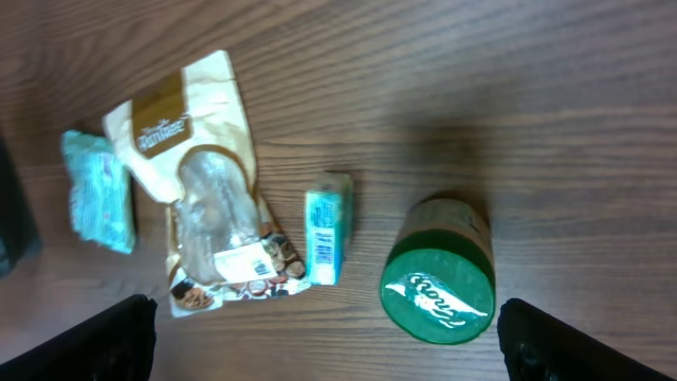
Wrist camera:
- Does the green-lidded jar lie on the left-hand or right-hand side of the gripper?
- Right.
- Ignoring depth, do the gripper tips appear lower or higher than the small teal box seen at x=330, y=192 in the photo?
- Lower.
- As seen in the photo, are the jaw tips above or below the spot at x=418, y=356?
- Above.
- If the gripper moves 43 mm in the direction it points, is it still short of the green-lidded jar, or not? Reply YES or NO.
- YES.
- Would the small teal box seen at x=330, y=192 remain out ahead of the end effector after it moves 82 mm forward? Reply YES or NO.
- YES.
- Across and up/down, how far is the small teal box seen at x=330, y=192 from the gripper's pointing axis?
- 4 mm to the left, 31 mm down.
